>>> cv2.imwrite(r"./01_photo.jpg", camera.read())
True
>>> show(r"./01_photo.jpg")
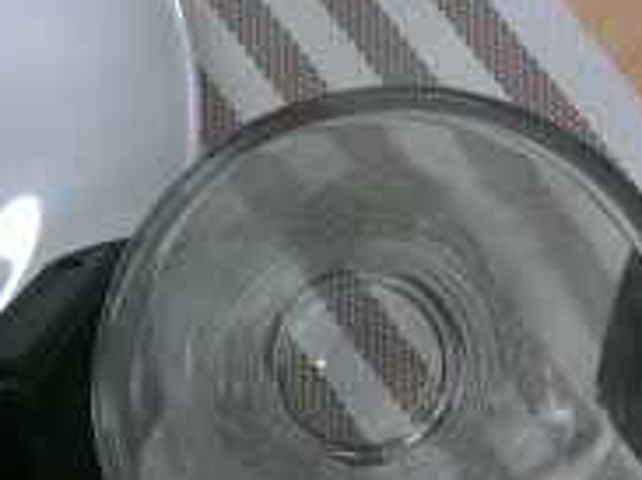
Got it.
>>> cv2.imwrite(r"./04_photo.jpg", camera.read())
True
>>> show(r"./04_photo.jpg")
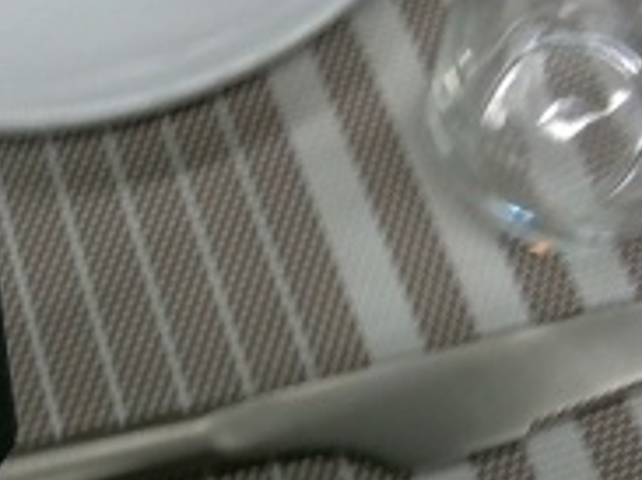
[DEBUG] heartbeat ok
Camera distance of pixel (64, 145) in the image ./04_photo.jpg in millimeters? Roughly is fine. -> 168 mm
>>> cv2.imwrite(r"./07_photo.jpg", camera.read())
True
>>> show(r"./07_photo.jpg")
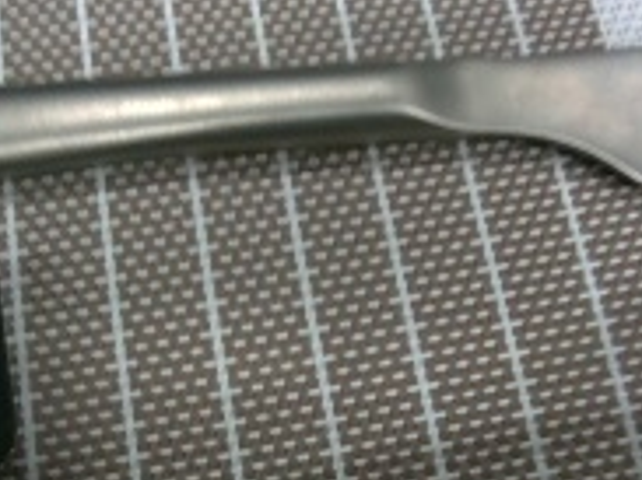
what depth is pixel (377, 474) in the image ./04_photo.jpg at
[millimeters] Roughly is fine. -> 147 mm
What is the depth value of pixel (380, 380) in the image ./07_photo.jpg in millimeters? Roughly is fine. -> 100 mm
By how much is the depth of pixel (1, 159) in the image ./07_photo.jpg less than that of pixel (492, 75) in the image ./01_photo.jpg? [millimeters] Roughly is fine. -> 91 mm
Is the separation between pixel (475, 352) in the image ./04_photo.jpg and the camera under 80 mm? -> no
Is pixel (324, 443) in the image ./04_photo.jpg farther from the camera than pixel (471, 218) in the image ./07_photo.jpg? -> yes
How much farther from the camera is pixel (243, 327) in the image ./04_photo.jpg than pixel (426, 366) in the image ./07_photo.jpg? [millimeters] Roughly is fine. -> 54 mm
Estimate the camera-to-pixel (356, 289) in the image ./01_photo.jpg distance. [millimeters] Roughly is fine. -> 180 mm
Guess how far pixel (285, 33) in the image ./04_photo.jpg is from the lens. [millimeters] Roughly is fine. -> 155 mm
